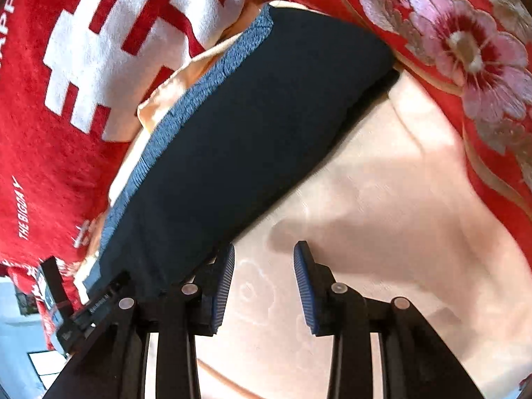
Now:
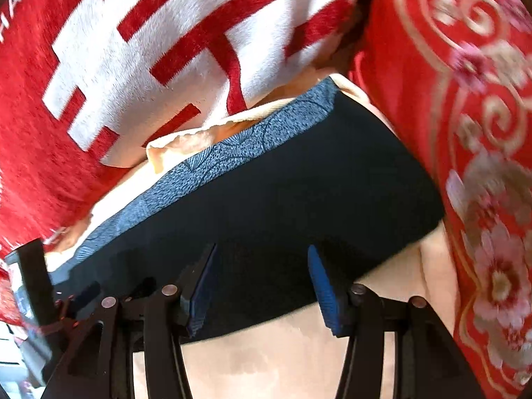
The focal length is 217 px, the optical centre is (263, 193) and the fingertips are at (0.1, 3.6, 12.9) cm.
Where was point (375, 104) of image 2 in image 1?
[309, 6]
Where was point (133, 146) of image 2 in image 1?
[127, 117]
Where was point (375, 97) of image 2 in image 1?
[306, 1]
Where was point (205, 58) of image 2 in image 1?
[161, 24]
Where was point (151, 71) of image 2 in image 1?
[122, 48]
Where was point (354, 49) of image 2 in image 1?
out of view
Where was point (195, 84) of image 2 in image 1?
[161, 48]
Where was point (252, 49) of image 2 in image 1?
[193, 6]
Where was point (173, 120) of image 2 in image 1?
[153, 84]
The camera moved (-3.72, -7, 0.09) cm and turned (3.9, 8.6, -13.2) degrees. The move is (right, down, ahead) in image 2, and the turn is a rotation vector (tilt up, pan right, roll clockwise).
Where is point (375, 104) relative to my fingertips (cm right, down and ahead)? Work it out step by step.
Same point in image 1: (309, 6)
Lens distortion: too large to triangulate
Estimated depth: about 15.5 cm
Right of the camera: about 9.6 cm
Down from the camera: about -7.5 cm
Offset = (right, down, depth) - fingertips = (9.6, -7.5, 15.5) - (0.1, 3.6, 12.9) = (9.5, -11.1, 2.6) cm
Is that point where the fingertips would close? no
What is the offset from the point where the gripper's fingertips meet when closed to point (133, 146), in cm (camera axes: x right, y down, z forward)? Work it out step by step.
Same point in image 1: (127, 117)
Lens distortion: too large to triangulate
Estimated depth: about 19.6 cm
Right of the camera: about -13.7 cm
Down from the camera: about -5.0 cm
Offset = (right, down, depth) - fingertips = (-13.7, -5.0, 19.6) - (0.1, 3.6, 12.9) = (-13.8, -8.6, 6.7) cm
Is that point where the fingertips would close? no
